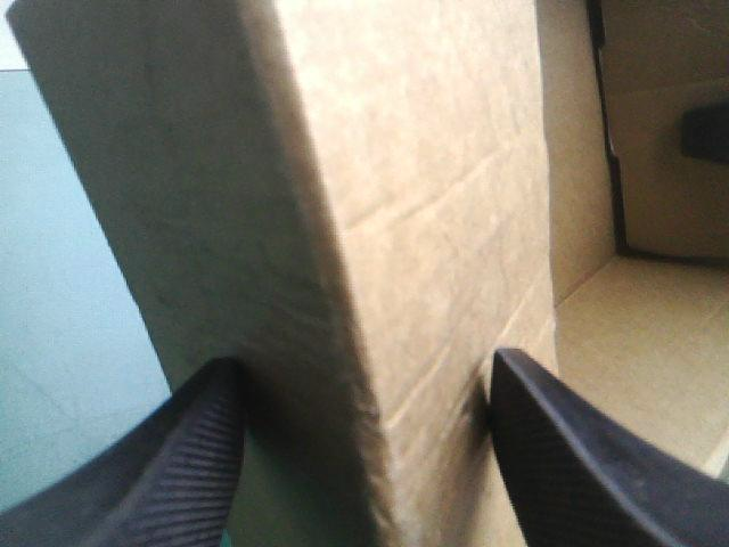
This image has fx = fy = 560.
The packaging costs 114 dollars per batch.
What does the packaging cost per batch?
114 dollars
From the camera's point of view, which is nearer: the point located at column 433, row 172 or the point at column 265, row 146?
the point at column 265, row 146
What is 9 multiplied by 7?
9 multiplied by 7 is 63.
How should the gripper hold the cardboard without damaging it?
Grip it firmly but gently so the cardboard doesn't crush or bend.
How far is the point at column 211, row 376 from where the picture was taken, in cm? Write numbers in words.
eleven centimetres
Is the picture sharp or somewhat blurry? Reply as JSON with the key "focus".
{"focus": "somewhat blurry"}
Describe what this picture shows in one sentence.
Two dark, ridged gripper fingers are on either side of a brown cardboard wall, with an open cardboard interior visible to the right.
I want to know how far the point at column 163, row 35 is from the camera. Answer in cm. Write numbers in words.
nine centimetres
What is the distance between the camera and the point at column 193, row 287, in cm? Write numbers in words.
twelve centimetres
